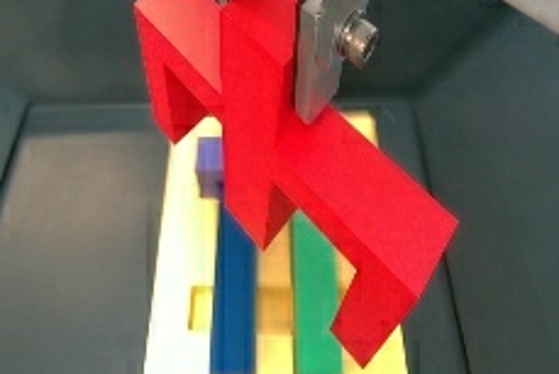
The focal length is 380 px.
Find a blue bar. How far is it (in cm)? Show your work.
Pixel: (233, 358)
Edge pixels: (216, 292), (255, 292)
Apparent size = 255 − 216 = 39 px
Actual size ≈ 3.4 cm
Distance = focal length × actual size ÷ apparent size = 380 × 3.4 ÷ 39 = 33.1 cm
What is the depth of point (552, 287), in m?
0.333
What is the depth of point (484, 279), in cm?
37.8
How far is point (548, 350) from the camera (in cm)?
32.4
